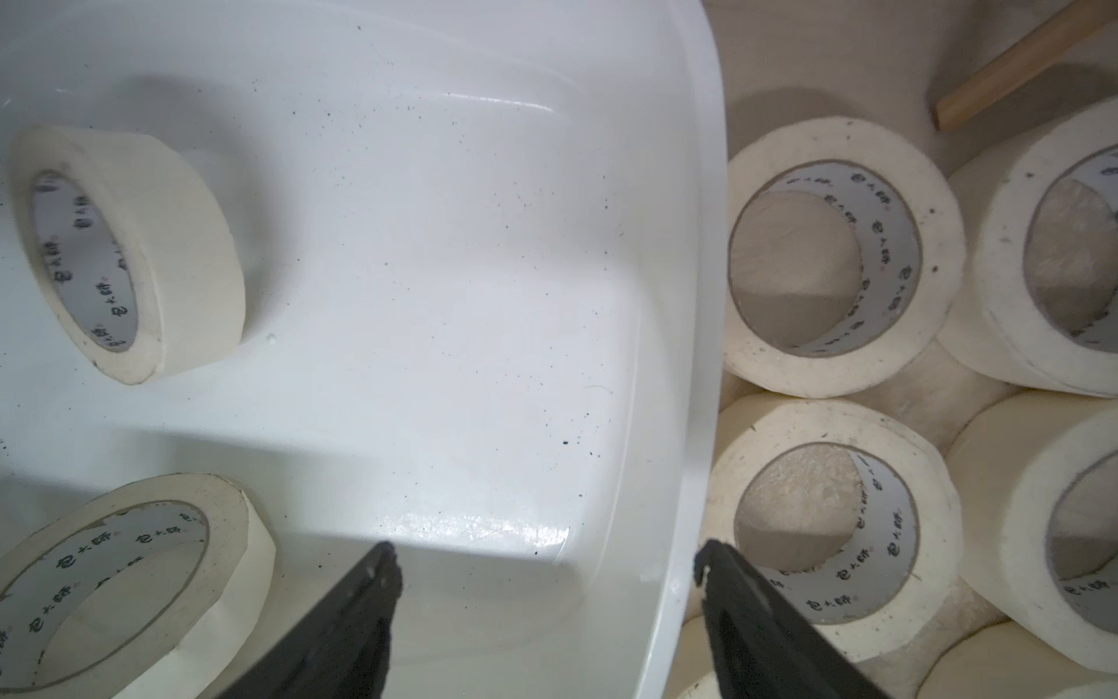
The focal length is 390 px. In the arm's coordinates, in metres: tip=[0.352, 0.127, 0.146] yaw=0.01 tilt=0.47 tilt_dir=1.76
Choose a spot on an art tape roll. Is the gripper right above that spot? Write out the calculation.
Art tape roll: at (126, 239)
Spot straight below the gripper: (575, 441)
Gap right in the image ≈ -0.192 m
Gap up in the image ≈ 0.092 m
Image right, in the arm's axes = (cos(yaw), sin(yaw)) = (cos(0.01), sin(0.01)) = (1.000, 0.010)
Image up, in the arm's axes = (-sin(yaw), cos(yaw)) = (-0.010, 1.000)
Move = gap right · image right + gap up · image up = -0.192 · (1.000, 0.010) + 0.092 · (-0.010, 1.000) = (-0.193, 0.090) m
New position = tip + move = (0.352, 0.127) + (-0.193, 0.090) = (0.159, 0.217) m
Length of the move = √((-0.193)² + 0.090²) = 0.213 m
Lined up (within 0.02 m)? 0.213 ≥ 0.02, so no
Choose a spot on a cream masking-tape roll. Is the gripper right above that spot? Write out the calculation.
Cream masking-tape roll: at (836, 158)
Spot straight below the gripper: (575, 441)
Gap right in the image ≈ 0.114 m
Gap up in the image ≈ 0.129 m
Image right, in the arm's axes = (cos(yaw), sin(yaw)) = (cos(0.01), sin(0.01)) = (1.000, 0.010)
Image up, in the arm's axes = (-sin(yaw), cos(yaw)) = (-0.010, 1.000)
Move = gap right · image right + gap up · image up = 0.114 · (1.000, 0.010) + 0.129 · (-0.010, 1.000) = (0.113, 0.130) m
New position = tip + move = (0.352, 0.127) + (0.113, 0.130) = (0.465, 0.257) m
Length of the move = √(0.113² + 0.130²) = 0.172 m
Lined up (within 0.02 m)? 0.172 ≥ 0.02, so no
